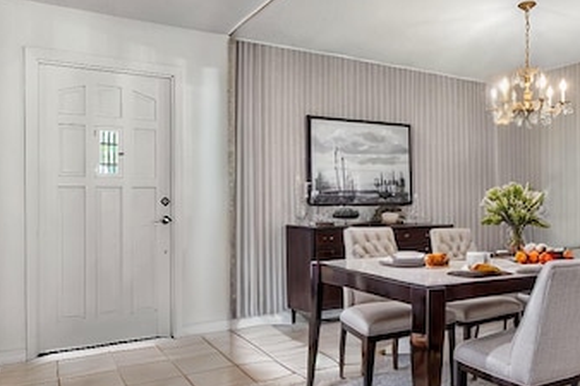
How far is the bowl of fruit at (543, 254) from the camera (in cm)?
299.8
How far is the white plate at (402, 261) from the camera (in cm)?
292.0
